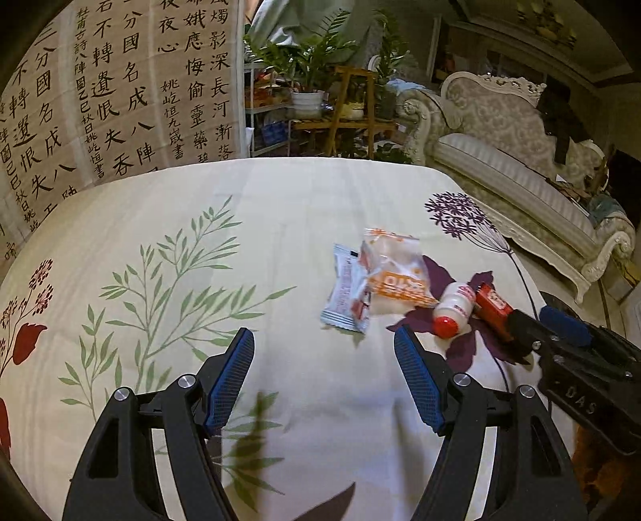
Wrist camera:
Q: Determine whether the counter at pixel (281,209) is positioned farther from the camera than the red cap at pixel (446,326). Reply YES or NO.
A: YES
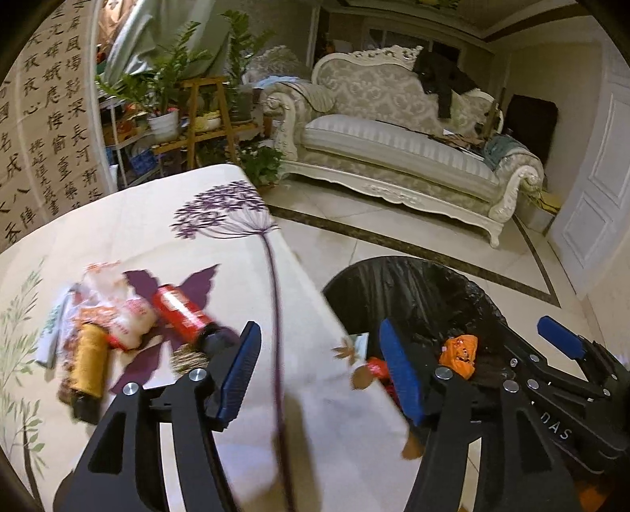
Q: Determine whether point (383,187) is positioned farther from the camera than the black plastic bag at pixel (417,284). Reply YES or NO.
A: YES
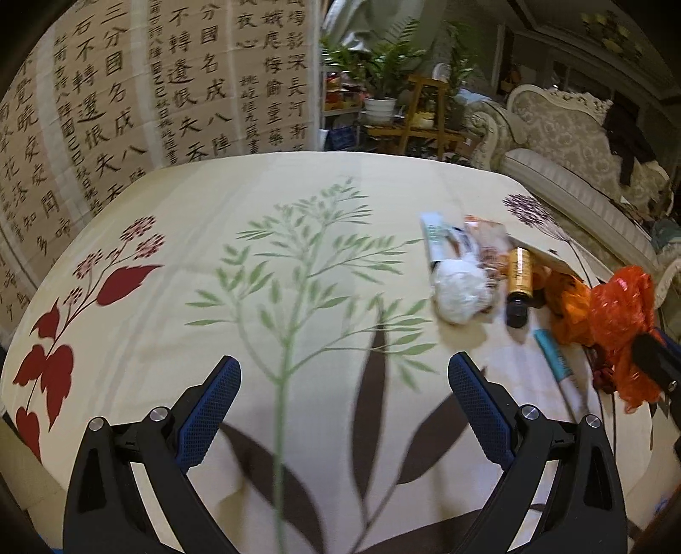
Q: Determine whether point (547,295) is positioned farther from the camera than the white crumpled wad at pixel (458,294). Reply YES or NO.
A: YES
